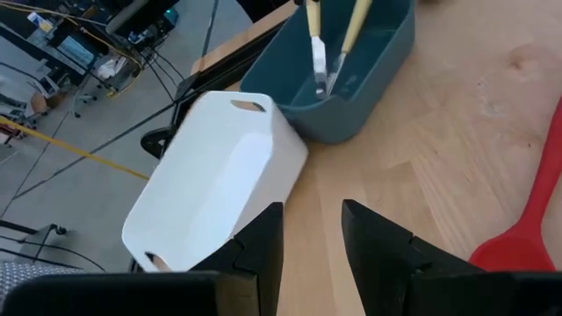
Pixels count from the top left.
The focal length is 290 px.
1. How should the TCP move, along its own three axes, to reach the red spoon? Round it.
14cm to the right, 6cm down and 5cm forward.
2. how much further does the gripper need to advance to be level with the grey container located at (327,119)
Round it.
Roughly 19cm.
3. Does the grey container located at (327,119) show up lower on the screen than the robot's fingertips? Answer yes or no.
No.
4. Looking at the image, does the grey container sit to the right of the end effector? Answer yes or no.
Yes.
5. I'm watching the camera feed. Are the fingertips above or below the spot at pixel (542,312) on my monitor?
Above.
